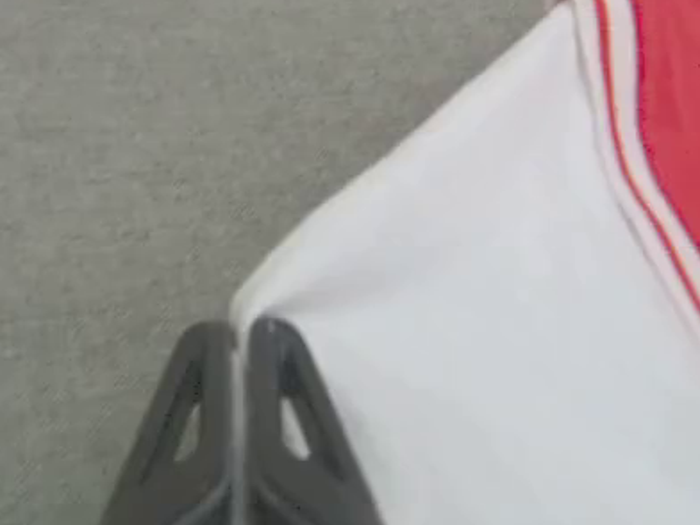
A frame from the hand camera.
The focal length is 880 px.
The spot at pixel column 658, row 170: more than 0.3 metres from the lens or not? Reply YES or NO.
NO.

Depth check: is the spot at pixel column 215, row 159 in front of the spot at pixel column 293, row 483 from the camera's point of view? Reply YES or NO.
NO.

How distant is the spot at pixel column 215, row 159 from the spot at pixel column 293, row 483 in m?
0.109 metres.

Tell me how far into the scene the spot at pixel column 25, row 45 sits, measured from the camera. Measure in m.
0.180 metres.

